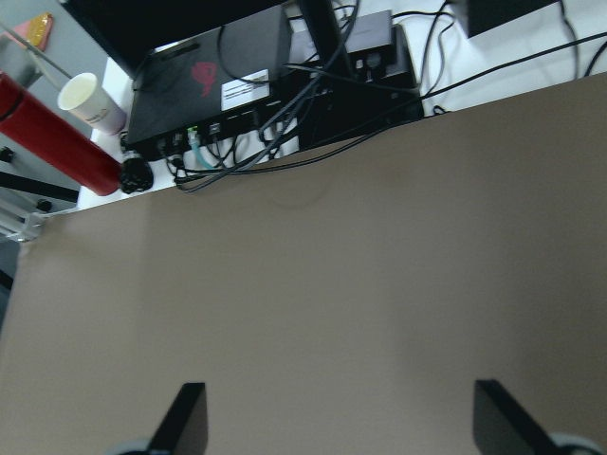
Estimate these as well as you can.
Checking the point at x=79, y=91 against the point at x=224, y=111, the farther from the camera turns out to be the point at x=79, y=91.
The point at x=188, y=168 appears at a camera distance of 66.0 cm.
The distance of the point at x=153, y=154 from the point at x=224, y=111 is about 13.4 cm.
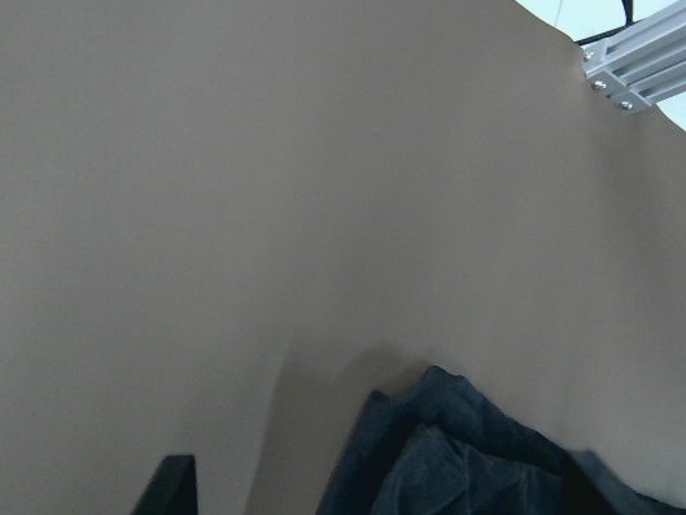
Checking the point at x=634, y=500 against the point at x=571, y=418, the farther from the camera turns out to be the point at x=571, y=418.
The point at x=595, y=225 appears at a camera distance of 48.8 cm.
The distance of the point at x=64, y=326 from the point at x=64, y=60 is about 14.4 cm.
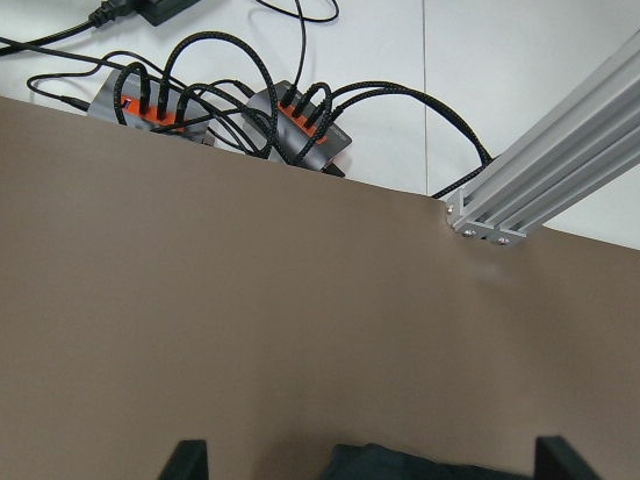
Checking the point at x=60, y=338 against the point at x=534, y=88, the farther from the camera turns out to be the point at x=534, y=88.
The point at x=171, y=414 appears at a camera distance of 32.5 cm.
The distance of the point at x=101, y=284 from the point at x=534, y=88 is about 58.7 cm.
